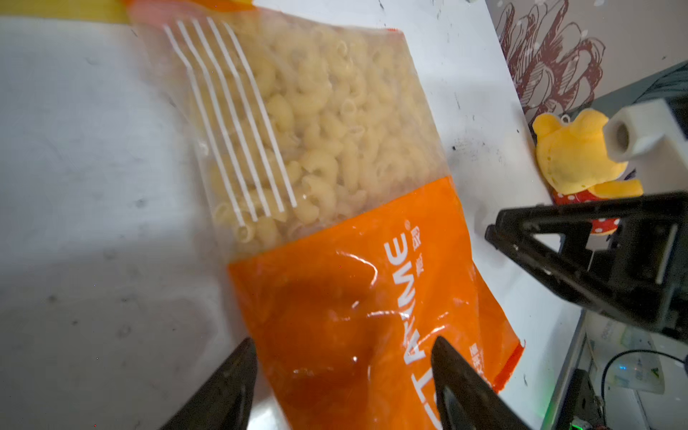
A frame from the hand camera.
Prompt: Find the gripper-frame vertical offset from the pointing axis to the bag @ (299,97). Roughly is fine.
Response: 8 cm up.

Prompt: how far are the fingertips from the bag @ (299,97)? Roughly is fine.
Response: Approx. 10 cm.

